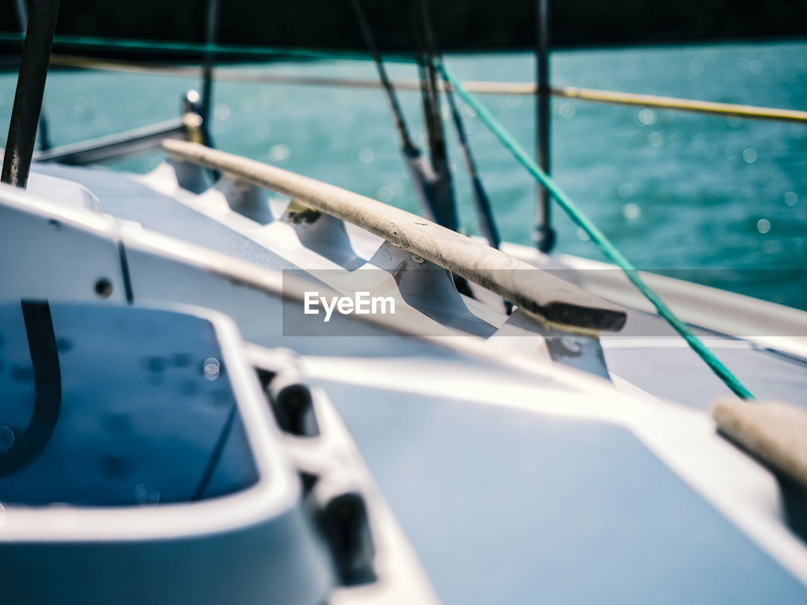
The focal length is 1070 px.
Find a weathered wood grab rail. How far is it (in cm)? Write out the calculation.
Pixel: (420, 239)
Endpoints: (169, 140), (624, 323)
Size in pixels = √((624 − 169)² + (323 − 140)²) = 490 px
True size ≈ 75.0 cm
Depth = focal length × true size ÷ size in pixels = 1070 × 75.0 ÷ 490 = 163.8 cm
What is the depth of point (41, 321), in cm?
143.7
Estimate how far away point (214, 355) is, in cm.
134.2
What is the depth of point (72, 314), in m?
1.432
